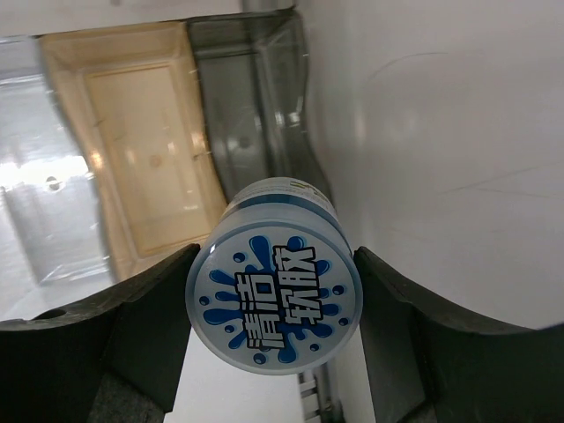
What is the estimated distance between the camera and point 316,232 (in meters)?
0.105

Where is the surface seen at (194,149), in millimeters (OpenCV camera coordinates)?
(-77, -48, 280)

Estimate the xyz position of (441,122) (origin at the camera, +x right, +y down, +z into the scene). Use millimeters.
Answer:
(76, -43, 172)

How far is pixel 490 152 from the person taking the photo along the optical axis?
0.488ft

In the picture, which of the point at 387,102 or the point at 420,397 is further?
the point at 387,102

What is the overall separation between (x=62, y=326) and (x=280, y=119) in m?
0.258

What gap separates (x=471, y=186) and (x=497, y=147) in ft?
0.073

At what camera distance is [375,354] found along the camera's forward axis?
106 millimetres

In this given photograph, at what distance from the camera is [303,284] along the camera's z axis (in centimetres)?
11.0

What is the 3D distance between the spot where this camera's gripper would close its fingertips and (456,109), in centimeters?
10.8

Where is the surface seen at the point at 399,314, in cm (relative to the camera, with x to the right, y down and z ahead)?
(2.6, 2.5, 8.2)

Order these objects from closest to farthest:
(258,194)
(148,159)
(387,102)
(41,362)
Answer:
1. (41,362)
2. (258,194)
3. (387,102)
4. (148,159)

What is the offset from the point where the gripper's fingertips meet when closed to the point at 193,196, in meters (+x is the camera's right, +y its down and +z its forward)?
(-0.074, -0.029, 0.138)

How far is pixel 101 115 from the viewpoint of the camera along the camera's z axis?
0.841 feet

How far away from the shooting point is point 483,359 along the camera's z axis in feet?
0.156

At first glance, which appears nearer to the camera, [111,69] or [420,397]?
[420,397]

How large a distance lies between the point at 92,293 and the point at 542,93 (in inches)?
12.31

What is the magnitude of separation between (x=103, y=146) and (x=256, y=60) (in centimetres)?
13.9

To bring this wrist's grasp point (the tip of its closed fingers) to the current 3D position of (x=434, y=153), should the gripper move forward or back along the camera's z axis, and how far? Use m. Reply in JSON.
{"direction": "forward", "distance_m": 0.032}

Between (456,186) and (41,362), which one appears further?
(456,186)

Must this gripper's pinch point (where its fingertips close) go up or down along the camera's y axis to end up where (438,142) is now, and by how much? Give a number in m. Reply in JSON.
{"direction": "up", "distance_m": 0.053}

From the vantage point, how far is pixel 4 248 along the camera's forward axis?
0.250 m

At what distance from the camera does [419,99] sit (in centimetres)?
18.3

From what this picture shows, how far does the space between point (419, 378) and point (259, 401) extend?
1.043 feet

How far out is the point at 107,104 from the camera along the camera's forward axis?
25.6 centimetres

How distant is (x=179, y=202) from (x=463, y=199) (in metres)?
0.211

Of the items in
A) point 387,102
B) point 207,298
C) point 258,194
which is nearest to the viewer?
point 207,298
